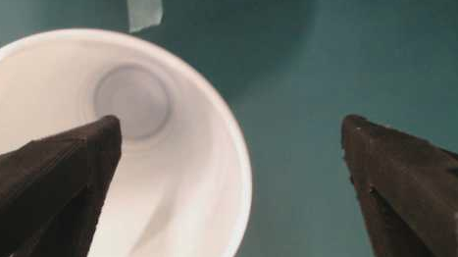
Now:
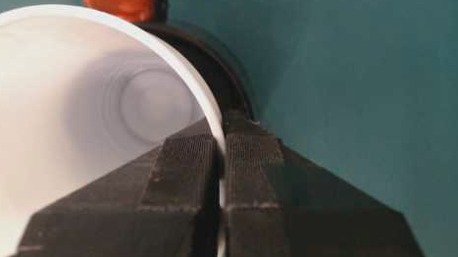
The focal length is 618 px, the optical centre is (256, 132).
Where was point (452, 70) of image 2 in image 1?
out of view
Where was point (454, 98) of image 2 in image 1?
out of view
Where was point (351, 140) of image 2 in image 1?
out of view
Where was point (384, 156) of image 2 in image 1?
out of view
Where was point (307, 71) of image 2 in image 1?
out of view
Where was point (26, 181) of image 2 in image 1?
out of view
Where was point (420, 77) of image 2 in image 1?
out of view
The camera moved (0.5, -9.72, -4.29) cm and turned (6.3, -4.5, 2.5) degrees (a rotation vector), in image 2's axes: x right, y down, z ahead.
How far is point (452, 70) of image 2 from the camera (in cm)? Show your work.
Match in image 1: out of view, so can't triangulate
Depth by eye ≈ 24.4 cm
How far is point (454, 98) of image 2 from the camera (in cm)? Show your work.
Match in image 1: out of view, so can't triangulate
Depth by eye ≈ 24.6 cm
